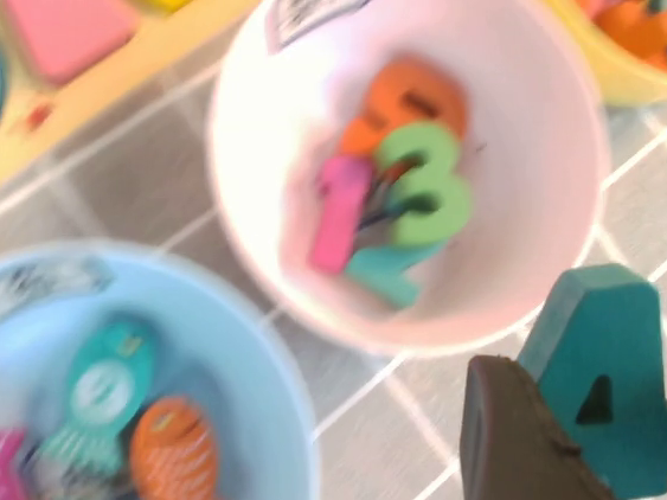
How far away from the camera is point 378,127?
0.24 meters

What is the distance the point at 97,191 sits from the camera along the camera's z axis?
0.765 feet

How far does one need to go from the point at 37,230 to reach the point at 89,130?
0.119 ft

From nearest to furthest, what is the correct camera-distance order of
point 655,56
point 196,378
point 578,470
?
point 578,470, point 196,378, point 655,56

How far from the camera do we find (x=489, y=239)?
0.787 ft

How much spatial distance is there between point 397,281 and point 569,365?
0.11 m

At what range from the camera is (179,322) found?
0.685 ft

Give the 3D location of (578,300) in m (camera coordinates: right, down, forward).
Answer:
(0.039, 0.008, 0.114)

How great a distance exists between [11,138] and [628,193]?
214 millimetres

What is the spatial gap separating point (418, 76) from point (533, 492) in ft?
0.62

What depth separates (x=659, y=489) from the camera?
11.9cm

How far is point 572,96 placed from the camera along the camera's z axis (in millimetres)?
220

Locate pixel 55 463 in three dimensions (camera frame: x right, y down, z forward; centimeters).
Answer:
(-7.8, 6.0, 20.3)

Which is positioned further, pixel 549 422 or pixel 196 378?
pixel 196 378

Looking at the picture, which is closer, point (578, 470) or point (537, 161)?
point (578, 470)

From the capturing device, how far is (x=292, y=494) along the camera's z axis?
7.42 inches

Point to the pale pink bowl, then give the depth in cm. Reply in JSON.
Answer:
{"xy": [525, 125], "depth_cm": 23.5}

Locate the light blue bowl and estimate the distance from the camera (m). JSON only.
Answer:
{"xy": [251, 359], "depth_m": 0.197}

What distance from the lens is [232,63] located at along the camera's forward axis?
8.20 inches
